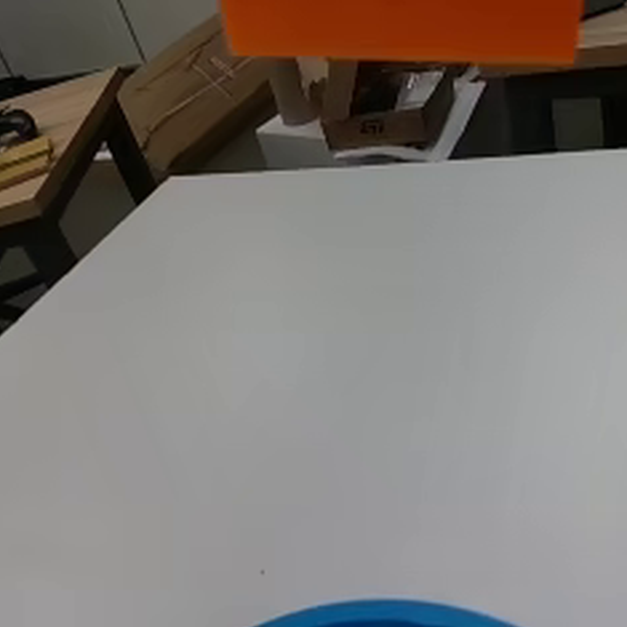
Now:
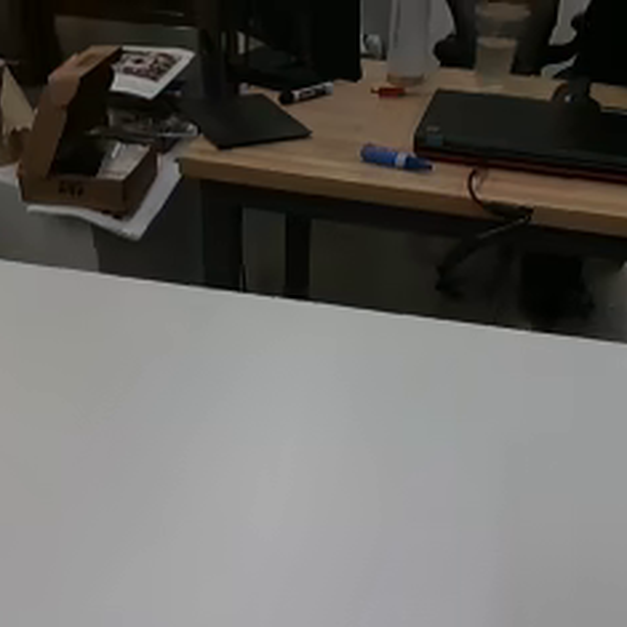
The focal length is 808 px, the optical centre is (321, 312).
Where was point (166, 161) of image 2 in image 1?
[463, 82]
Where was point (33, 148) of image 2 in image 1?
[331, 93]
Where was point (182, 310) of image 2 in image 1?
[510, 181]
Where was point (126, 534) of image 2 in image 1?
[486, 410]
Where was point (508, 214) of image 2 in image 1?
out of view
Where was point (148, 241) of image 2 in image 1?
hidden
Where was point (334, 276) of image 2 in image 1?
out of view
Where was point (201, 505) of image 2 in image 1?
[570, 374]
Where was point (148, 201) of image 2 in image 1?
[448, 127]
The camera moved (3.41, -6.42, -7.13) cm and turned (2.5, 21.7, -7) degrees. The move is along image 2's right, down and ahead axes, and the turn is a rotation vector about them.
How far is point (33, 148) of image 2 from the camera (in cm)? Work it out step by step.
In image 1: (331, 93)
Lens distortion: small
Without the rotation = (331, 93) rotated by (-2.5, -21.7, 7) degrees = (41, 102)
Shift in y = 102 − 148 = -46 px
Pixels from centre = 102 − 312 = -210 px
Depth = (focal length × move down − pixels from centre × move ahead) ÷ shift = (808 × (-6.42) − (-210) × (-7.13)) ÷ (-46) = (-5187.36 − 1497.3) ÷ (-46) = -6684.66 ÷ (-46) = 145.3 cm
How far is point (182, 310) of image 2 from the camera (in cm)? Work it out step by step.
In image 1: (510, 181)
Lens distortion: small
Without the rotation = (510, 181) rotated by (-2.5, -21.7, 7) degrees = (212, 224)
Shift in y = 224 − 310 = -86 px
Pixels from centre = 224 − 312 = -88 px
Depth = (focal length × move down − pixels from centre × move ahead) ÷ shift = (808 × (-6.42) − (-88) × (-7.13)) ÷ (-86) = (-5187.36 − 627.44) ÷ (-86) = -5814.8 ÷ (-86) = 67.6 cm
